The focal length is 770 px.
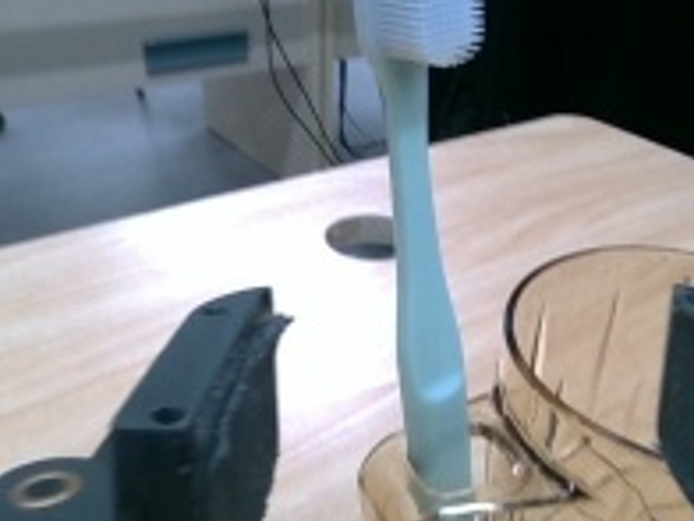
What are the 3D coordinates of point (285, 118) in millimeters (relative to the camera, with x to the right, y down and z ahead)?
(-141, -327, 1818)

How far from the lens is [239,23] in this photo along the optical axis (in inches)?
60.37

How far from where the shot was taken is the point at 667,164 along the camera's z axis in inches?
19.39

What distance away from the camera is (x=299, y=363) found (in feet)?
1.005

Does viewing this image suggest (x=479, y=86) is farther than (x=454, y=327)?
Yes

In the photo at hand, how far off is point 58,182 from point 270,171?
49.7cm

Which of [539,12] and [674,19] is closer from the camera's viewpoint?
[674,19]

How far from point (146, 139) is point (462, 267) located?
72.85 inches

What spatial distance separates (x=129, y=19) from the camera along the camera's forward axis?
1.415 m

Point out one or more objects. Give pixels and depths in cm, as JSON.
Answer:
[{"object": "toothbrush", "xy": [430, 317], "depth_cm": 12.6}]

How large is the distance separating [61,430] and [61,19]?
1241 millimetres

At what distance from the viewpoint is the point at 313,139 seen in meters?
1.754

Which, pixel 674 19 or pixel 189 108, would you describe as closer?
pixel 674 19

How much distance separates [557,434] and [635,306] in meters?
0.066

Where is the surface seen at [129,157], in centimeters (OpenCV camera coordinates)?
(-54.6, -25.6, 198.8)

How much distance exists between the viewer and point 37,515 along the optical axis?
63mm

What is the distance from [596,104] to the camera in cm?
152.1

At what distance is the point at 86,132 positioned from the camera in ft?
6.959
